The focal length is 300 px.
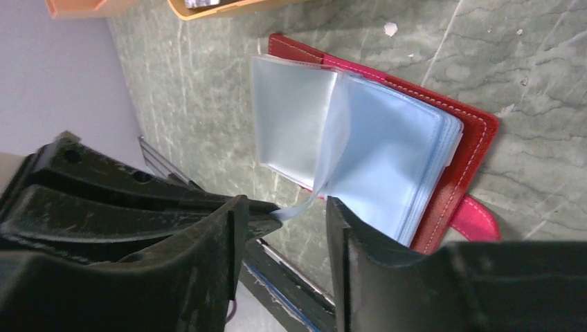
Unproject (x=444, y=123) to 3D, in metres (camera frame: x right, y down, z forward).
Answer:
(0.066, -0.019, 0.136)

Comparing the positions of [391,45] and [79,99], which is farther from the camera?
[79,99]

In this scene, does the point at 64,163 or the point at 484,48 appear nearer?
the point at 484,48

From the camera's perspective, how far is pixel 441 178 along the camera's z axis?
0.151 meters

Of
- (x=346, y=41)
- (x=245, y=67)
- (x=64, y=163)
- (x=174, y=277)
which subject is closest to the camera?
(x=174, y=277)

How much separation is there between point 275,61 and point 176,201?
0.351ft

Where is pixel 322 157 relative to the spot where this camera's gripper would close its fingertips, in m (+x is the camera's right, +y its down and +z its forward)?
(0.022, -0.024, 0.058)

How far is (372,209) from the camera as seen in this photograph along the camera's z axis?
18.7 cm

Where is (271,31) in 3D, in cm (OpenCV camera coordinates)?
(-2.0, -9.6, 21.6)

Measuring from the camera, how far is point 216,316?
0.310 feet

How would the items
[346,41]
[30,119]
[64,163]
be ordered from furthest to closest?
1. [30,119]
2. [346,41]
3. [64,163]

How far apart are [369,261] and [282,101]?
0.537 feet

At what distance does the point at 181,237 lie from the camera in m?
0.092

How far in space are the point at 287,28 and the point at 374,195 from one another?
125 mm

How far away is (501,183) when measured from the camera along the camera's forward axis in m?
0.132

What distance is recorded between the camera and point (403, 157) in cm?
15.7

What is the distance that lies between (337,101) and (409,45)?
0.052 metres

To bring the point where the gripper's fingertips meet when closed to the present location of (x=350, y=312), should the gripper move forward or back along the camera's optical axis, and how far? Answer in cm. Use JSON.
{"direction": "back", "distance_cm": 5.9}

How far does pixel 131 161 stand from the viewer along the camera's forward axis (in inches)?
27.40

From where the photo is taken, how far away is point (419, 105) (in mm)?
143

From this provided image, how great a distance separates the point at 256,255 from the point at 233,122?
0.569 ft

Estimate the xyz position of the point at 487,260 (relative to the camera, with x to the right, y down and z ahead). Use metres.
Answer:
(0.021, 0.010, 0.032)

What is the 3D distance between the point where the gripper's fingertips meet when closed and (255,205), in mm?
32

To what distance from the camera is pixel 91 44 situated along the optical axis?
57.6 cm

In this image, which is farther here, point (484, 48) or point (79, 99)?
point (79, 99)

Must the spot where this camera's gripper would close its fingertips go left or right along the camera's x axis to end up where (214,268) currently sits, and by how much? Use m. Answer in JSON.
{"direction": "left", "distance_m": 0.021}

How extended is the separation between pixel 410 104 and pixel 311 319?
0.260 m
